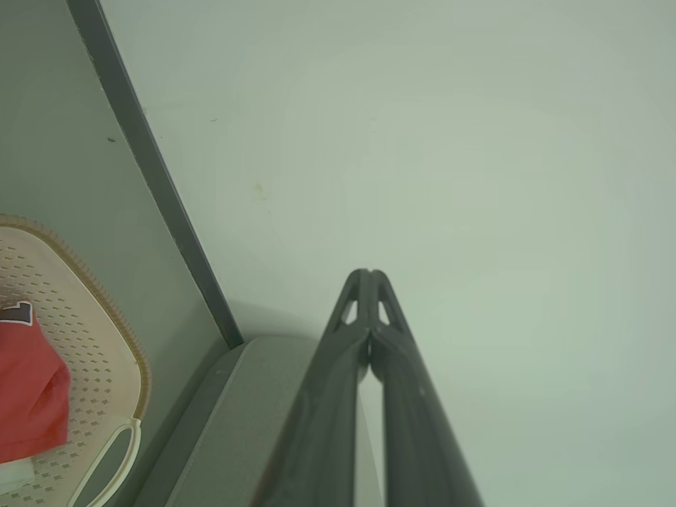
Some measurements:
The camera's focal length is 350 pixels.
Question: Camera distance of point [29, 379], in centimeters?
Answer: 34.7

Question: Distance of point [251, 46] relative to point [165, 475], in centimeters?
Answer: 68.1

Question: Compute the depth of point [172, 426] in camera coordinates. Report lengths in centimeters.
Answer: 67.1

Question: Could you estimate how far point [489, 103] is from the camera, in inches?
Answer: 18.7

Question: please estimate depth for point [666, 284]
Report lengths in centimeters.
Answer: 54.6

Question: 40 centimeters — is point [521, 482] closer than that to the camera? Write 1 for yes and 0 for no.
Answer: 0

